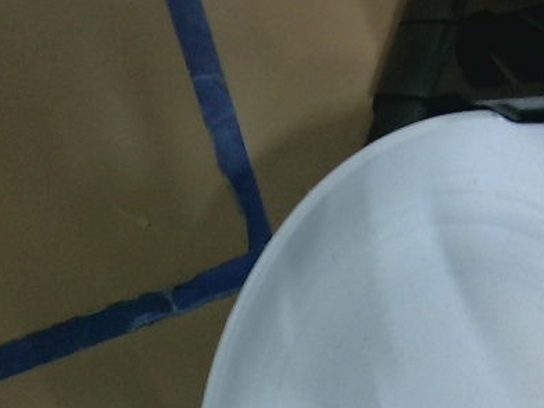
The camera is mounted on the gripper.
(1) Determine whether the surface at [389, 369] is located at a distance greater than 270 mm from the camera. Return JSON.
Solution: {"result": false}
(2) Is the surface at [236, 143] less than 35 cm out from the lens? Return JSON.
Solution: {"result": true}
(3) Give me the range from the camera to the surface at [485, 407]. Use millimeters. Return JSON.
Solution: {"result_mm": 198}
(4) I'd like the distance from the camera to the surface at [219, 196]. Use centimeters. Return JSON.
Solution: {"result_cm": 19}
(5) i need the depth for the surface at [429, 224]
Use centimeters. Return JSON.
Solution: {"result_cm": 19}
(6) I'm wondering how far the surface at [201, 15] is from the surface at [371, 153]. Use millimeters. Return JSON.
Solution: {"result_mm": 68}
